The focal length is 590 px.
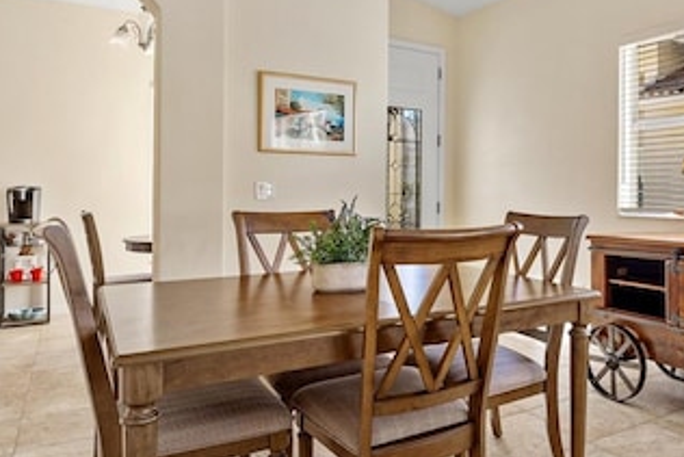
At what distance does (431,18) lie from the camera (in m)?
5.18

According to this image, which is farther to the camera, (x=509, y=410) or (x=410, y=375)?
(x=509, y=410)

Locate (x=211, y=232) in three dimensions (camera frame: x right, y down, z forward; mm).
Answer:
(-729, 11, 3653)

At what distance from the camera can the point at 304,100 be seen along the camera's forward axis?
12.9 feet

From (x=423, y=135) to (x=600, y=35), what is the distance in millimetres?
1875

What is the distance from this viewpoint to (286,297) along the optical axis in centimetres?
205

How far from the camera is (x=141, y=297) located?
2.12 m

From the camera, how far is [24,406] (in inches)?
135

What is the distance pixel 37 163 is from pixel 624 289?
474 centimetres

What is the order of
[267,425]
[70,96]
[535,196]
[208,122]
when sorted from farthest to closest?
[70,96]
[535,196]
[208,122]
[267,425]

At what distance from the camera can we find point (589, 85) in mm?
3876

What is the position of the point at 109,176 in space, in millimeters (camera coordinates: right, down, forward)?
(-1959, -480, 5560)

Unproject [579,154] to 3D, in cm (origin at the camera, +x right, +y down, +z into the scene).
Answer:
(174, -54, 401)

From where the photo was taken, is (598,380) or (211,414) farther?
(598,380)

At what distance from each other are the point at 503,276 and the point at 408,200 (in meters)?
3.62

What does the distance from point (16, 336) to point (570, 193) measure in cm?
425

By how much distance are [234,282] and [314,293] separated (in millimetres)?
447

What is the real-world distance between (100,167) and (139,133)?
437 mm

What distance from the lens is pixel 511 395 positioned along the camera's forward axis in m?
2.07

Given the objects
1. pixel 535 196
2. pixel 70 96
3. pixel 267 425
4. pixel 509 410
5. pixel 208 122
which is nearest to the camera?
pixel 267 425

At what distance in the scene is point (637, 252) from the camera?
2831 millimetres

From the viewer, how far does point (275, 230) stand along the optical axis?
283 cm

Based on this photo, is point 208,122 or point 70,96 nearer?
point 208,122
